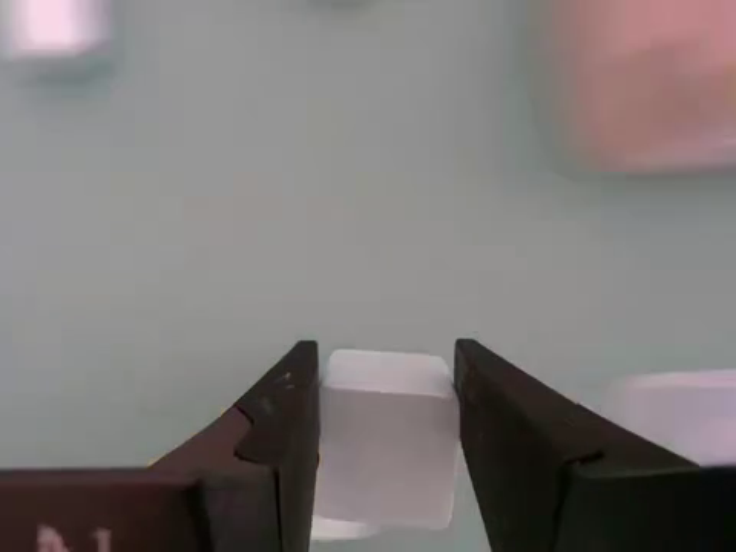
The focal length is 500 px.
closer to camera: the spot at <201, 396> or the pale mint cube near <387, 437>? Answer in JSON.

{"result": "pale mint cube near <387, 437>"}

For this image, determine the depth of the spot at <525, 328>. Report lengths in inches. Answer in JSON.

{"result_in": 10}

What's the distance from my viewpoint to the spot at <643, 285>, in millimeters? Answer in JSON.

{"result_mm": 269}

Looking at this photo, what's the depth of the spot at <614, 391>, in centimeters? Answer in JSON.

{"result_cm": 25}

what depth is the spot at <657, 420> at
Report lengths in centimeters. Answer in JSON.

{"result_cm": 26}

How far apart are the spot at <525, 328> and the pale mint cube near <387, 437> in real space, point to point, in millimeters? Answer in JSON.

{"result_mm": 160}

